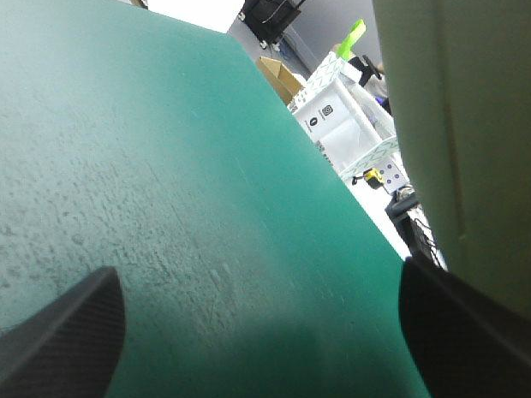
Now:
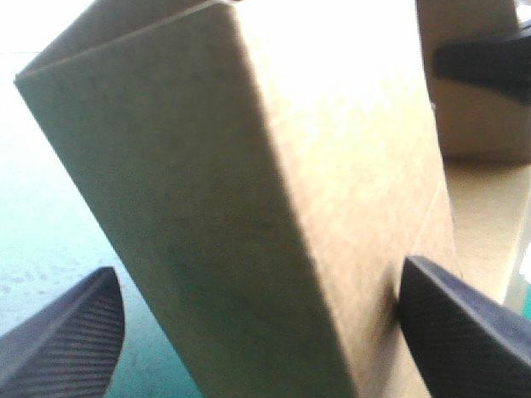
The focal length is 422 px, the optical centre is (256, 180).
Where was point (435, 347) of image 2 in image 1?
on the gripper
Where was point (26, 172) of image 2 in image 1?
out of view
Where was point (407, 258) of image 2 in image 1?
moved
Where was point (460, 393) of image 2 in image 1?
on the gripper
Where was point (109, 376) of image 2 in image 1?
on the gripper
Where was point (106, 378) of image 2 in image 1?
on the gripper
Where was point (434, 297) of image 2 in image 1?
on the gripper
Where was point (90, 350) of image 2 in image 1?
on the gripper
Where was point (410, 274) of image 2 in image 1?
on the gripper
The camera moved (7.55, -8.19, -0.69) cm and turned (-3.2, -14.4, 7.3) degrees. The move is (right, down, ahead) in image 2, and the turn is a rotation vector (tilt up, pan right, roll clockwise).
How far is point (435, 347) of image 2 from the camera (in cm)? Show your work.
Same point in image 1: it moves with the camera, so can't triangulate
Depth by eye: about 9.9 cm
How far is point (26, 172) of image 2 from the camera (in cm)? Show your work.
Same point in image 1: out of view, so can't triangulate
Depth by eye: about 41.9 cm
